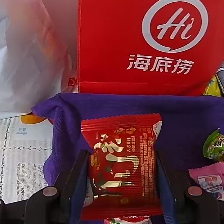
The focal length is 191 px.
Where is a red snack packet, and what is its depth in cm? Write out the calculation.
Location: (122, 164)
Edges: (89, 166), (155, 166)
Apparent size = 155 - 89 = 66 px
Physical size ≈ 3.8 cm
Depth = focal length × physical size / apparent size = 191 × 3.8 / 66 = 11.0 cm
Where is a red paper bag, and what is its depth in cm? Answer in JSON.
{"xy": [165, 15], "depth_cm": 19.3}
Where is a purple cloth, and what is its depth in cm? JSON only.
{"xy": [187, 114], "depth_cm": 31.7}
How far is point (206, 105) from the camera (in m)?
0.316
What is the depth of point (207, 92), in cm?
33.6
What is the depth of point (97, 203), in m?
0.100
